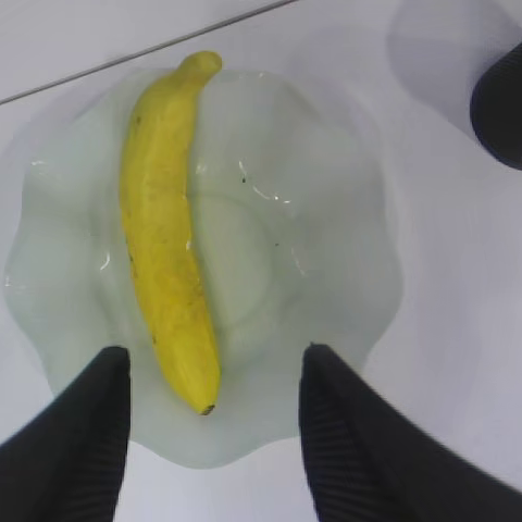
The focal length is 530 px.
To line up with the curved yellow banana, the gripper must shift left.
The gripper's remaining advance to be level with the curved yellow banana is 19.0 centimeters.
